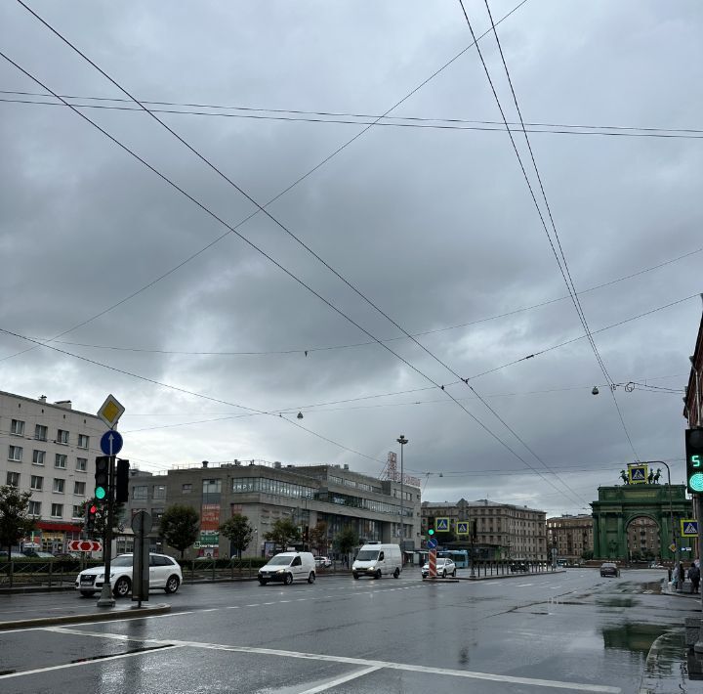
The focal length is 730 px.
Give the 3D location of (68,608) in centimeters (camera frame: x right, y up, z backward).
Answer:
(-715, -661, -1852)

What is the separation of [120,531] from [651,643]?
5370 cm

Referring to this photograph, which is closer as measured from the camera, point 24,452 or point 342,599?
point 342,599

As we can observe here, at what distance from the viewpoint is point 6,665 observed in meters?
9.42

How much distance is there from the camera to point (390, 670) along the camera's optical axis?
384 inches

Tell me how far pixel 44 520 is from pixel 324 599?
50889mm

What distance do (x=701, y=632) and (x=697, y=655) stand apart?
0.39m

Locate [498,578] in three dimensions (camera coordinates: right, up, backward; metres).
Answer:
(10.76, -16.91, -53.56)

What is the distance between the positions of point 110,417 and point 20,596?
10.2 metres

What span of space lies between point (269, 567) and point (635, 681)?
1169 inches

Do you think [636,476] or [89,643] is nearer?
[89,643]

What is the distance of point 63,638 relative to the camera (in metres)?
12.1

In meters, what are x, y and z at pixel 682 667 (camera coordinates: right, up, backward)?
(4.69, -4.54, -10.38)

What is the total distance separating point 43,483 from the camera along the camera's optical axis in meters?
67.5

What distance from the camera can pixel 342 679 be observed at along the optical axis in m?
8.91

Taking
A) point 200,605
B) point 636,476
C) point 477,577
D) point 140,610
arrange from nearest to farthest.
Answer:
point 140,610 → point 200,605 → point 636,476 → point 477,577

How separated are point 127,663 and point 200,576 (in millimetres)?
33610

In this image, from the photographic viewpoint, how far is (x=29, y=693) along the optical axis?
7723 millimetres

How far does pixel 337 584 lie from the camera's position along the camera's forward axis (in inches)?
1480

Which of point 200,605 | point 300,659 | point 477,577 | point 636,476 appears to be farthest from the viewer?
point 477,577

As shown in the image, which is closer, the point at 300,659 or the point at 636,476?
the point at 300,659

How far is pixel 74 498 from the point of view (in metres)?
70.8

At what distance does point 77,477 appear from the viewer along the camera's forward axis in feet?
234
